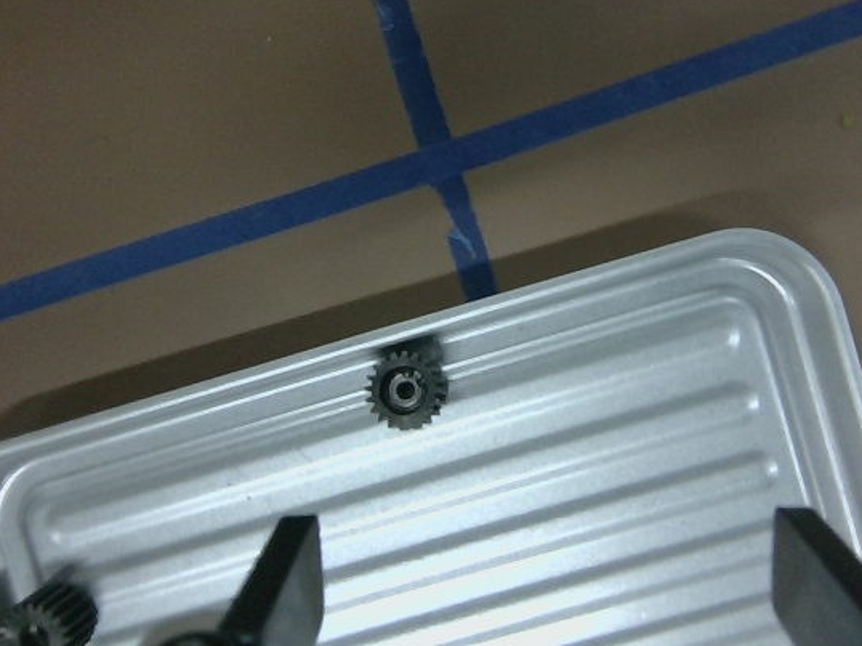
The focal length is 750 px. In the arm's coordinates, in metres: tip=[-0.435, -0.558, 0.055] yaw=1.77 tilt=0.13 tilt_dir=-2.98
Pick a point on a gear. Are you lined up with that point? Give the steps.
Gear: pixel (407, 388)
Where the gripper would land: (528, 465)
Error right in the image: about -0.034 m
Error up in the image: about 0.024 m
Image right, in the arm's axes = (cos(yaw), sin(yaw)) = (cos(1.77), sin(1.77)) = (-0.198, 0.980)
Image up, in the arm's axes = (-sin(yaw), cos(yaw)) = (-0.980, -0.198)
Move = error right * image right + error up * image up = -0.034 * (-0.198, 0.980) + 0.024 * (-0.980, -0.198) = (-0.017, -0.038) m
Goal = tip + move = (-0.435, -0.558) + (-0.017, -0.038) = (-0.452, -0.596) m
Length of the move = sqrt((-0.017)^2 + (-0.038)^2) = 0.042 m
Lined up (within 0.02 m)? 0.042 >= 0.02, so no
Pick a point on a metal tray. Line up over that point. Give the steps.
Metal tray: pixel (652, 398)
Where the gripper would land: (528, 465)
Error right in the image: about 0.037 m
Error up in the image: about 0.019 m
Image right, in the arm's axes = (cos(yaw), sin(yaw)) = (cos(1.77), sin(1.77)) = (-0.198, 0.980)
Image up, in the arm's axes = (-sin(yaw), cos(yaw)) = (-0.980, -0.198)
Move = error right * image right + error up * image up = 0.037 * (-0.198, 0.980) + 0.019 * (-0.980, -0.198) = (-0.026, 0.032) m
Goal = tip + move = (-0.435, -0.558) + (-0.026, 0.032) = (-0.461, -0.526) m
Length of the move = sqrt((-0.026)^2 + 0.032^2) = 0.041 m
Lined up before the move (within 0.02 m)? 0.041 >= 0.02, so no
